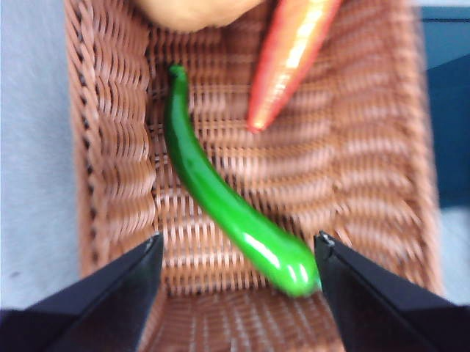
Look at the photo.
To line the carrot up vertically with the potato in the picture, must the carrot slide to the right?
Options: yes | no
no
To stack the potato on top of the carrot, which way across the picture must the potato be moved, right or left?
Options: left | right
right
Would a line sliding down from the top of the photo reach the potato before the pepper seen at <228, 202>?
Options: yes | no
yes
